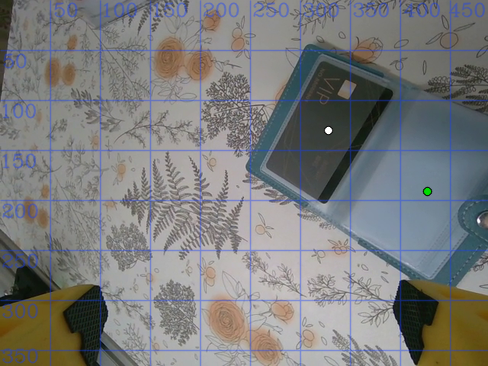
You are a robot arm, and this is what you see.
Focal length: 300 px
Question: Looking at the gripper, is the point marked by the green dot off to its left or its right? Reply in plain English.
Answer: Horizontally, the point marked by the green dot is offset from the gripper to the right.

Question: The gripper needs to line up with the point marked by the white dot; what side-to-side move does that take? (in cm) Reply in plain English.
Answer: In the left-right direction, the point marked by the white dot is displaced from the claw by 5.6 centimetres right.

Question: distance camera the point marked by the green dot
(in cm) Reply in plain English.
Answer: In camera coordinates, the point marked by the green dot has a depth of 17.8 centimetres.

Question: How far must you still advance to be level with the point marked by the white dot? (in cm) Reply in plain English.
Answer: The forward distance from the fingertips along the approach axis to the point marked by the white dot is 13.0 centimetres.

